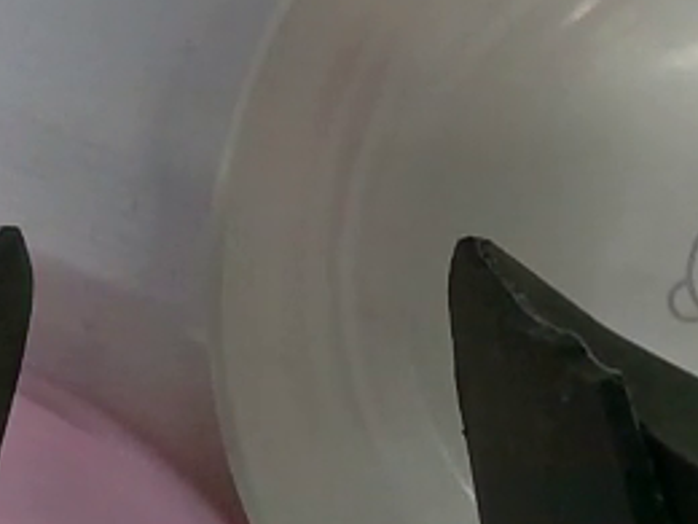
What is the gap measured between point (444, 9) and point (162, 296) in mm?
73

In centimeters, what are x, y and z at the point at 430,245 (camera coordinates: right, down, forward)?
(1.4, -0.3, 18.8)

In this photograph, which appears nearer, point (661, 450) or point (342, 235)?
point (661, 450)

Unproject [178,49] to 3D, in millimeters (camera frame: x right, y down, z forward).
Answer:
(-30, -38, 183)

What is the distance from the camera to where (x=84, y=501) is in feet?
0.68

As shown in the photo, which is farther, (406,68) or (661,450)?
(406,68)

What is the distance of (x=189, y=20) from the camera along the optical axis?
18.2 cm

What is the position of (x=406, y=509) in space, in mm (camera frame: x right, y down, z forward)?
(10, 45, 201)

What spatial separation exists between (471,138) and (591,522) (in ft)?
0.34

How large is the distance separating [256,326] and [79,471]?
54mm

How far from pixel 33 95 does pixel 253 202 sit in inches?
1.94

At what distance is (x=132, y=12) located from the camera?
0.598ft

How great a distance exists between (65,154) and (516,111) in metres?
0.08

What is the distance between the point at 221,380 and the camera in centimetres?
17.2

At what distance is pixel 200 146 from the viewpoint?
187mm

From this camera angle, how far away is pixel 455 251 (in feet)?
0.57

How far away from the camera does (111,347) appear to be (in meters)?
0.20

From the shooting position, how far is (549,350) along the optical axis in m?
0.10

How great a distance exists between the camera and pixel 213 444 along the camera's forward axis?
20.1cm

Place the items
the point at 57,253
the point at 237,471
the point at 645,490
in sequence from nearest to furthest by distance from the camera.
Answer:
the point at 645,490, the point at 237,471, the point at 57,253

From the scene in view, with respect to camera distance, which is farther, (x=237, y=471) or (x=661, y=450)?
(x=237, y=471)

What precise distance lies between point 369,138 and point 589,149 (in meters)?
0.04

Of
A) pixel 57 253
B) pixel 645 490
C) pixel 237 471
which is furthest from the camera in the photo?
pixel 57 253
